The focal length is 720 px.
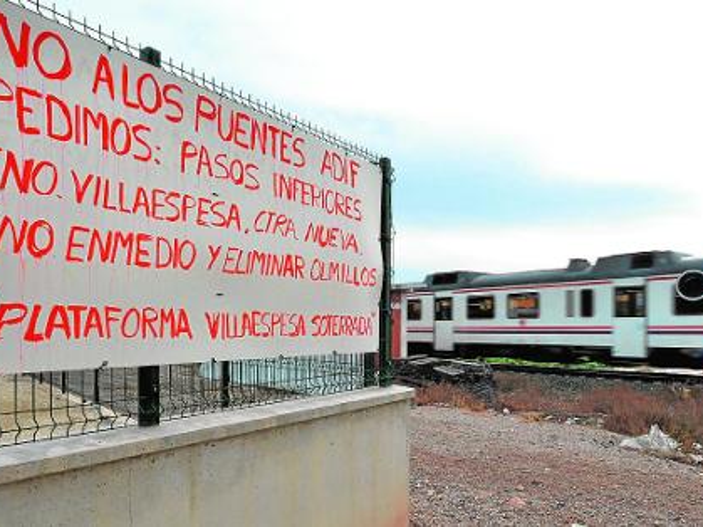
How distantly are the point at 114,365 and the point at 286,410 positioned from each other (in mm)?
1048

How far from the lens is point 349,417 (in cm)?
440

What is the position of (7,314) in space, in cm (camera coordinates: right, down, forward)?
(-131, 20, 283)

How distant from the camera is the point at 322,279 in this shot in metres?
4.53

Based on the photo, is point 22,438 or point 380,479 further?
point 380,479

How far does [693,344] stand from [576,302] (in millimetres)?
3820

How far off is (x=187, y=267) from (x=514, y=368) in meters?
17.3

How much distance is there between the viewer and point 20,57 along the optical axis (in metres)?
2.90

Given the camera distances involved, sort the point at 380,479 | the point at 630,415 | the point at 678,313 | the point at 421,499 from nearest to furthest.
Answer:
the point at 380,479 → the point at 421,499 → the point at 630,415 → the point at 678,313

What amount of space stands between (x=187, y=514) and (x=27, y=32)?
215 cm

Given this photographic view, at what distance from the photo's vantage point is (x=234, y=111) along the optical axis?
3.89m

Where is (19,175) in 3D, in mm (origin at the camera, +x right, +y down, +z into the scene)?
(-1278, -340, 2854)

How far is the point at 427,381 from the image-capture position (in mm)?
14871

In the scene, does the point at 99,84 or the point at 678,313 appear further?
the point at 678,313

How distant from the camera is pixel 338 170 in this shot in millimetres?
4735

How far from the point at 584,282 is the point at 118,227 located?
18808 millimetres

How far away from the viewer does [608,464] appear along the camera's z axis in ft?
26.6

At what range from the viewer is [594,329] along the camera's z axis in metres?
20.1

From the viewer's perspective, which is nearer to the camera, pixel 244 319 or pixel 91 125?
pixel 91 125

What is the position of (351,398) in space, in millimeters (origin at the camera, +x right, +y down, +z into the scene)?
(2, 840, 4480)

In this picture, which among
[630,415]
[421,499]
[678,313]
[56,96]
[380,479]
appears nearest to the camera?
[56,96]

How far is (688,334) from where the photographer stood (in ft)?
57.8

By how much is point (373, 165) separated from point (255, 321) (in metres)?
1.73
